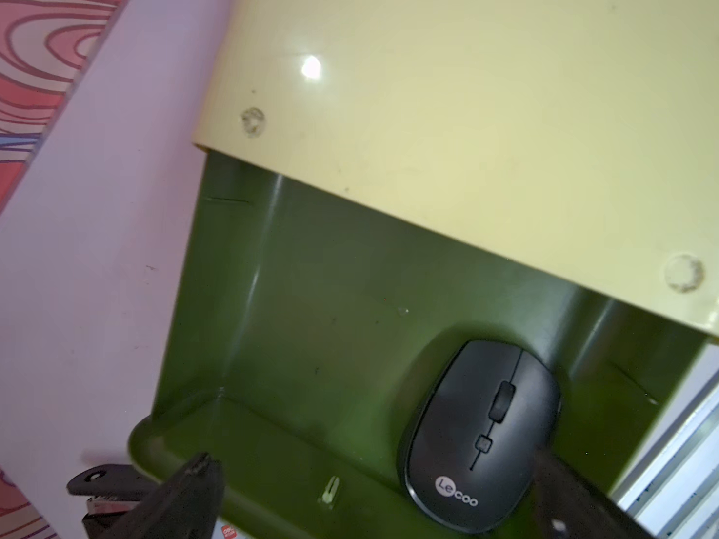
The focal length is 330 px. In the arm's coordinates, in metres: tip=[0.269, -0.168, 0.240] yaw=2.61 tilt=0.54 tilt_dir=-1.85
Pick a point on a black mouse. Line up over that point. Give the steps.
Black mouse: pixel (482, 424)
Spot straight below the gripper: (394, 393)
Error right in the picture ≈ 0.042 m
Error up in the picture ≈ -0.005 m
Picture right, in the arm's axes = (cos(yaw), sin(yaw)) = (cos(2.61), sin(2.61)) = (-0.862, 0.507)
Picture up, in the arm's axes = (-sin(yaw), cos(yaw)) = (-0.507, -0.862)
Move = error right × picture right + error up × picture up = 0.042 × (-0.862, 0.507) + (-0.005) × (-0.507, -0.862) = (-0.034, 0.026) m
Goal = tip + move = (0.269, -0.168) + (-0.034, 0.026) = (0.235, -0.142) m
Distance to move = √((-0.034)² + 0.026²) = 0.043 m
Lined up to begin with (within 0.02 m)? 0.043 ≥ 0.02, so no
